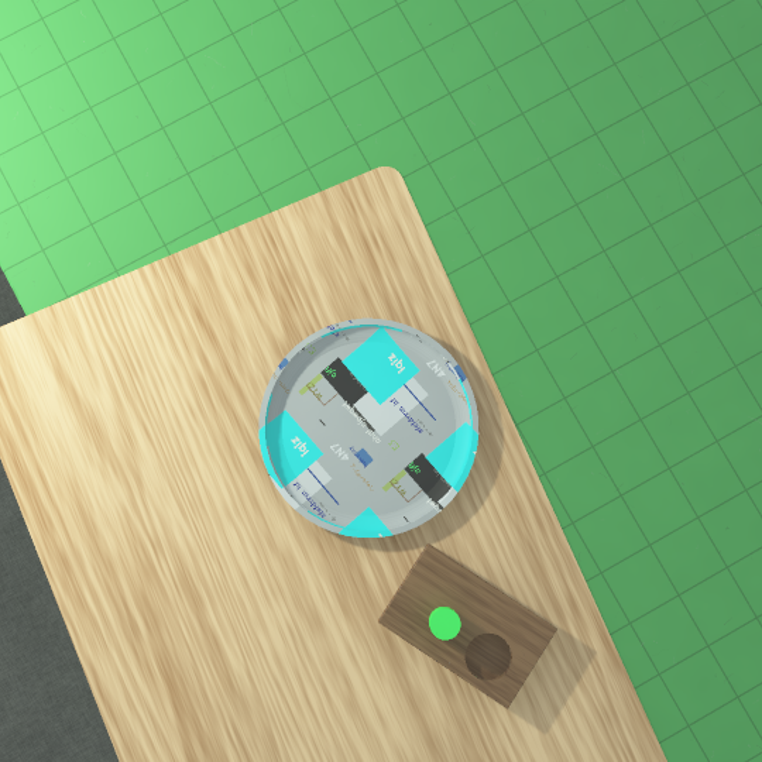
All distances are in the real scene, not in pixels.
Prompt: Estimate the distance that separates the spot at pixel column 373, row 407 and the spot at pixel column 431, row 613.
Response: ~133 mm

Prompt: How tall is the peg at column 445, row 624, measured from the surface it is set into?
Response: ~15 mm

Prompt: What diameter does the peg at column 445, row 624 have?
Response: ~18 mm

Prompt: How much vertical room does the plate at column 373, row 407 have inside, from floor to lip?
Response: ~8 mm

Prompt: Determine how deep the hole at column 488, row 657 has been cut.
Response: ~6 mm

